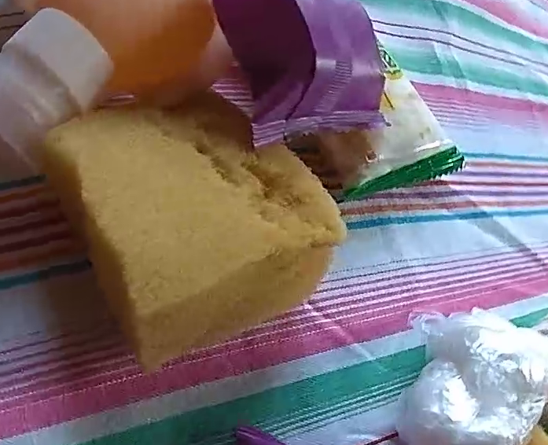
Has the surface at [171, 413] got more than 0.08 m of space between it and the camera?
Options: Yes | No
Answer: Yes
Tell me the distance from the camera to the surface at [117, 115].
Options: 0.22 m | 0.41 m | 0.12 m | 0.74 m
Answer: 0.12 m
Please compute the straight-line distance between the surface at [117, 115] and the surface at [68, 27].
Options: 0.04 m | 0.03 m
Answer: 0.03 m
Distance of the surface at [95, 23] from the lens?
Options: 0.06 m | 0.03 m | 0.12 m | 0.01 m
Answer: 0.12 m
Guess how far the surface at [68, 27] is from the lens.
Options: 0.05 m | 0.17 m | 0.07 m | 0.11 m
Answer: 0.11 m
